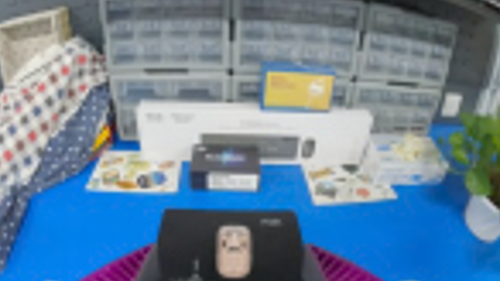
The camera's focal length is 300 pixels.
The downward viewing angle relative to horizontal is 33 deg.
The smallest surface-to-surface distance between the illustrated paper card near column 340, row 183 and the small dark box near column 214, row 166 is 4.6 in.
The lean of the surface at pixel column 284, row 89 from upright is 0 deg.
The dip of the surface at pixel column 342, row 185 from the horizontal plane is 0 deg.
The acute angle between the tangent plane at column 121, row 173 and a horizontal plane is 1 deg.
